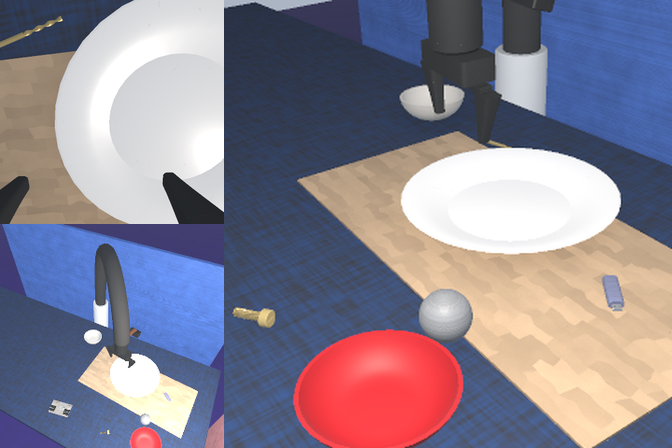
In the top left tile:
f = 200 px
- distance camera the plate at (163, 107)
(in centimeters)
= 19.0
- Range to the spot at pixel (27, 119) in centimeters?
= 19.6
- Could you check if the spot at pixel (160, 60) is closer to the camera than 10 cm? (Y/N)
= N
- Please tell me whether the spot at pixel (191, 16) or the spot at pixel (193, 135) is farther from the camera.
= spot at pixel (193, 135)
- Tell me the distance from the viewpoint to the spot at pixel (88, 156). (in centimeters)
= 19.3
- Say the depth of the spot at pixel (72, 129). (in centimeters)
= 18.1
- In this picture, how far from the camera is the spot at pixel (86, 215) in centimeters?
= 22.8
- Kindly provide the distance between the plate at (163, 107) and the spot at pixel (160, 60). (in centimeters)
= 4.4
